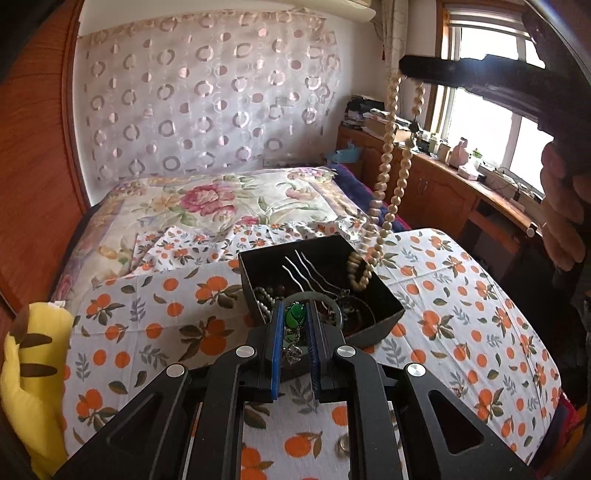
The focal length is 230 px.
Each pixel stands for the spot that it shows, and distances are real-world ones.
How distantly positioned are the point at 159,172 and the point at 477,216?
7.849 ft

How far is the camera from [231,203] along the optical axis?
977 millimetres

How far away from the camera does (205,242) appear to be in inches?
29.02

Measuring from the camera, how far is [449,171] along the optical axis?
1.118m

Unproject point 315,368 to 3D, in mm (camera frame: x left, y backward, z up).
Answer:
(-7, -75, -43)

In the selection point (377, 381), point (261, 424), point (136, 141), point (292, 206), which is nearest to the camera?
point (377, 381)

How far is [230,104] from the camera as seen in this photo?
155.1cm

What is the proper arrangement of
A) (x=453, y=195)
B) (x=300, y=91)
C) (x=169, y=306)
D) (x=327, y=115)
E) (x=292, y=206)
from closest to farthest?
1. (x=169, y=306)
2. (x=292, y=206)
3. (x=453, y=195)
4. (x=300, y=91)
5. (x=327, y=115)

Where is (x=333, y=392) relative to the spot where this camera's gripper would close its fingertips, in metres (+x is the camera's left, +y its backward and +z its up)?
(-0.013, 0.064, -0.013)

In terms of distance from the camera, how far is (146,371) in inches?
6.63

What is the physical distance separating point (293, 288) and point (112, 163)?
2107mm

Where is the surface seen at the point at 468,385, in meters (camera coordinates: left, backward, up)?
(-0.202, -0.172, -0.156)

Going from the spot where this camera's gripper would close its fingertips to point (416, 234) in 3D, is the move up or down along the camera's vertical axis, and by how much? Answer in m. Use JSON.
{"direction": "up", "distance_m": 0.068}

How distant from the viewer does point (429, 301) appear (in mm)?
275

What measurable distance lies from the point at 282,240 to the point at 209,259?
260mm

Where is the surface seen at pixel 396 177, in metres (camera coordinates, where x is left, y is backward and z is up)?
(-0.764, -1.536, 0.557)

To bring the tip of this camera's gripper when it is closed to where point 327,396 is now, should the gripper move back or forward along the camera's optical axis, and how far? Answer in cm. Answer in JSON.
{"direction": "back", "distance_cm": 6.4}

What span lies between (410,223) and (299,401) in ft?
5.291

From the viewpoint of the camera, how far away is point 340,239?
0.901 ft

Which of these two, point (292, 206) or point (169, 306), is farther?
point (292, 206)

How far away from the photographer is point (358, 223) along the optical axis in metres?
0.869

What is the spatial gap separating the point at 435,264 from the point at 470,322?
125 millimetres

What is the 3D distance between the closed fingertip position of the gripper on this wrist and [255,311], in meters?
0.087

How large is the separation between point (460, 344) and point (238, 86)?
2.052 meters

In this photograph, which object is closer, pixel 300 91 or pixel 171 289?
pixel 171 289

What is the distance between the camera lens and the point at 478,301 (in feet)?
0.906

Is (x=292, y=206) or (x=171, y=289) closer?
(x=171, y=289)
